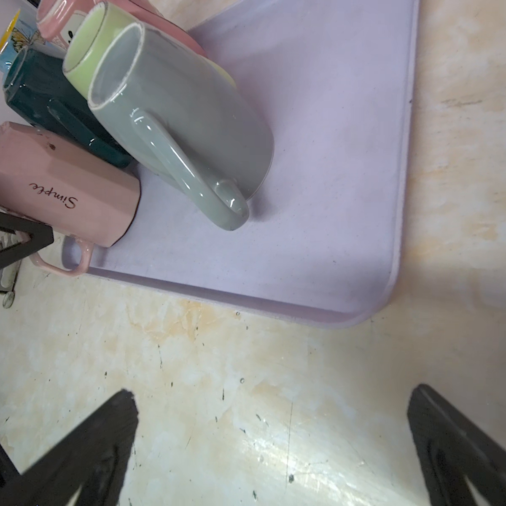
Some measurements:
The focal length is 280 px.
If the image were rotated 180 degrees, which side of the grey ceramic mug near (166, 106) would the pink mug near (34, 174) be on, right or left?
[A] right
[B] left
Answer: A
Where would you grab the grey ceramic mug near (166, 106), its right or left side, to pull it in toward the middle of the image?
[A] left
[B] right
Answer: B
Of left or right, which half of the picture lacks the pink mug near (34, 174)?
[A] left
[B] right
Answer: B
